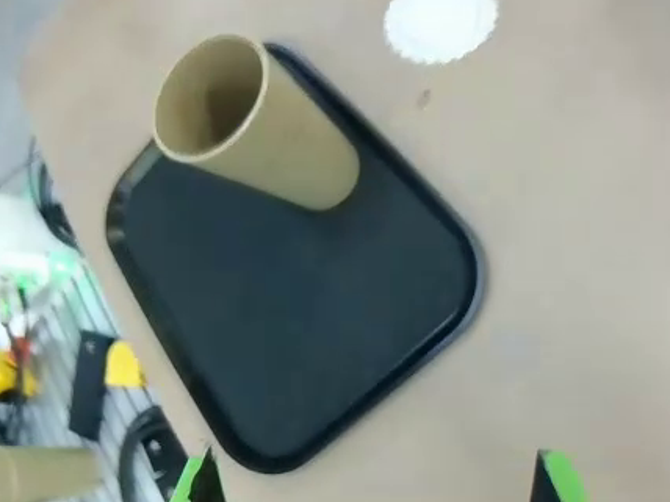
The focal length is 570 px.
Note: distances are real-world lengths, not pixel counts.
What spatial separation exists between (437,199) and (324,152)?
3.43 inches

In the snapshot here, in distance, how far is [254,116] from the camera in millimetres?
310

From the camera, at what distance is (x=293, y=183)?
39.2cm

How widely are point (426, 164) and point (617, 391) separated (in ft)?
0.713

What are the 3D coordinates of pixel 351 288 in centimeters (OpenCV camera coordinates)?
(1.2, 2.8, 42.9)

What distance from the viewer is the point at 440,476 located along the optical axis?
37.6cm

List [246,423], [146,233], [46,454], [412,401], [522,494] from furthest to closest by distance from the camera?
[46,454] > [146,233] > [246,423] > [412,401] > [522,494]

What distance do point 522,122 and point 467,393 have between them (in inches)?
8.01

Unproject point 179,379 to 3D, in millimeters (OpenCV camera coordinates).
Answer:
(-140, 112, 484)

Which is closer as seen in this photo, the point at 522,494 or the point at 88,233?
the point at 522,494

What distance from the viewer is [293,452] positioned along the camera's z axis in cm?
42.0

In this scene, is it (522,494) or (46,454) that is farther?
(46,454)

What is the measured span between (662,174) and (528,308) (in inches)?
5.41

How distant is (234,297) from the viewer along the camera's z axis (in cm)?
47.4

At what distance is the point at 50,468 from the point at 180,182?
1.345 ft

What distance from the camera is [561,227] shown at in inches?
14.76

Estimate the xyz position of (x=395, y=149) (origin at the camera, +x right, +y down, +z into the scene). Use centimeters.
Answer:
(4.5, -7.9, 43.1)

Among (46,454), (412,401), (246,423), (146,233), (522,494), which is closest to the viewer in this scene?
(522,494)

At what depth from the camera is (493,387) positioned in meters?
0.373

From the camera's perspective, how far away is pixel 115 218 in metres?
0.555

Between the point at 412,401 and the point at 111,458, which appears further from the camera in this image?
the point at 111,458

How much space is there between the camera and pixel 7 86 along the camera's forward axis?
2.343 meters

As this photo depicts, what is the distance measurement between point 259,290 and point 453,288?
0.162 metres
